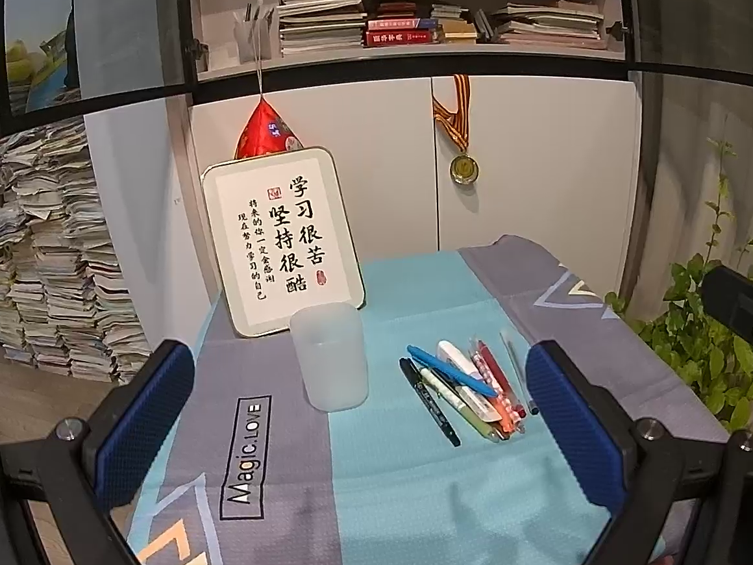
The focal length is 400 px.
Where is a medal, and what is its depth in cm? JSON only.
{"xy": [454, 123], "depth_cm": 78.8}
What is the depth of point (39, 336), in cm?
105.9
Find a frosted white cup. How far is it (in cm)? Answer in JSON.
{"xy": [343, 378], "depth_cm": 37.1}
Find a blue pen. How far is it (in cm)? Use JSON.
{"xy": [415, 352], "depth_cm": 45.4}
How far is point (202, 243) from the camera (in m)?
0.862
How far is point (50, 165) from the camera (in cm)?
83.2
